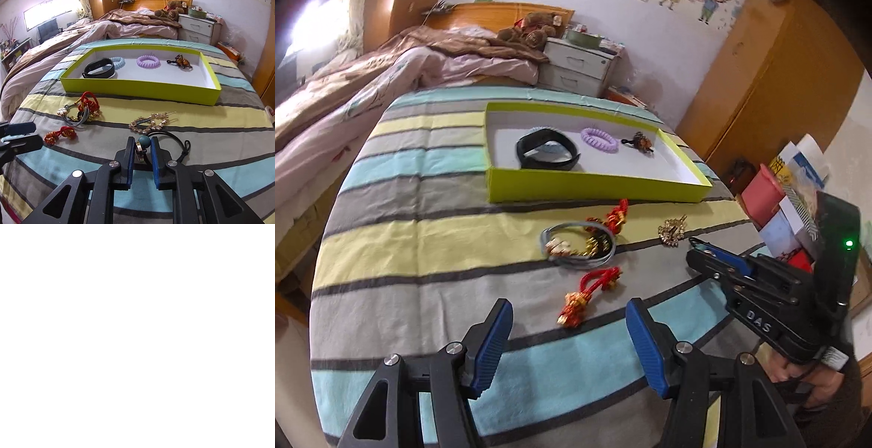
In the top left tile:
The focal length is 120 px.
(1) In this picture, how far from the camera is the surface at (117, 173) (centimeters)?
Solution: 7.4 cm
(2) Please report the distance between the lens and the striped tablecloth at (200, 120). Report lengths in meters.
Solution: 0.152 m
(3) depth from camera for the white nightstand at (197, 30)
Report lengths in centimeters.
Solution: 89.0 cm
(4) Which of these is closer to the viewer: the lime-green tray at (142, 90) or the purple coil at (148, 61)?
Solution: The lime-green tray
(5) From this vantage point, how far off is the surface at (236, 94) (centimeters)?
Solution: 17.8 cm
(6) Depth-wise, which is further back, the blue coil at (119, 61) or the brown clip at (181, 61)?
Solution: The blue coil
